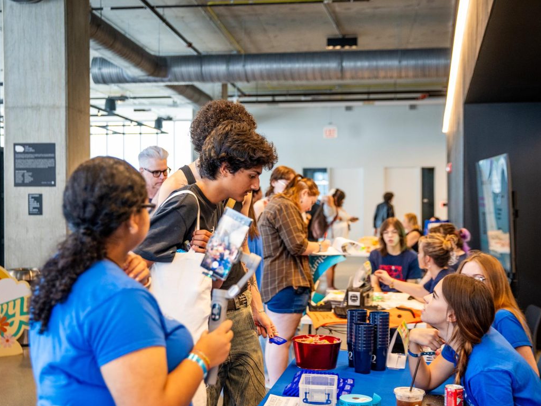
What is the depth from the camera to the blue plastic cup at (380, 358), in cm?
251.8
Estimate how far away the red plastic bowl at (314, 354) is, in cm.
241.2
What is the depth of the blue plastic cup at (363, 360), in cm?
247.7
